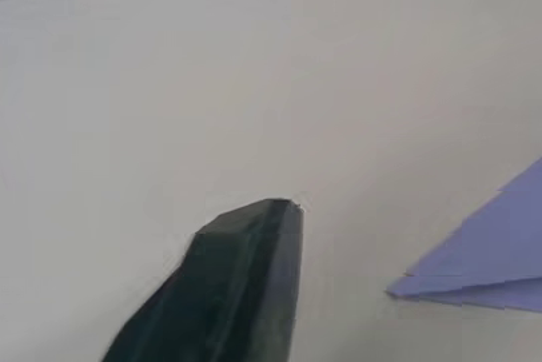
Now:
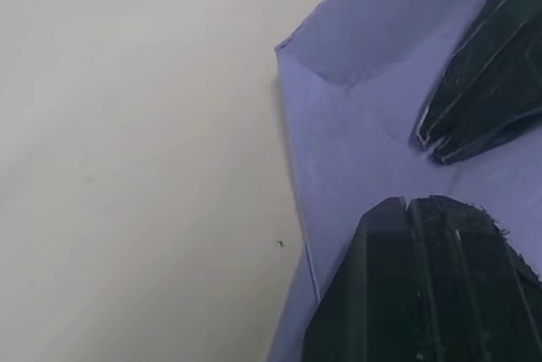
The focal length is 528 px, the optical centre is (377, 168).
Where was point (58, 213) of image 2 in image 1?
[342, 178]
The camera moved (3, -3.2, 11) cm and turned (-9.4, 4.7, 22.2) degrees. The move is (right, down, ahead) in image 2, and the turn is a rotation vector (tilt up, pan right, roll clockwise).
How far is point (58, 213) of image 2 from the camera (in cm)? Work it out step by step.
Match in image 1: (342, 178)
Lens distortion: small
Corrected for the turn = (342, 178) rotated by (9.4, -4.7, -22.2) degrees = (288, 114)
Shift in x = 288 - 58 = 230 px
Pixels from centre = 288 - 377 = -89 px
Depth = (focal length · move right - pixels from centre · move ahead) / shift = (528 · 3 - (-89) · 11) / 230 = (1584 - (-979)) / 230 = 2563 / 230 = 11.1 cm
